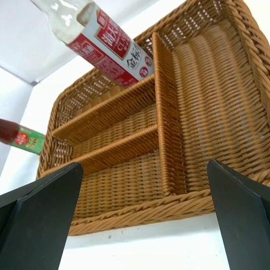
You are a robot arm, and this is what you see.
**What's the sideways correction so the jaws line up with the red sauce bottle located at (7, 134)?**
Close to 306 mm to the left.

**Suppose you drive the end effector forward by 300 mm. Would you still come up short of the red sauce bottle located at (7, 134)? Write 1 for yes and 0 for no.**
0

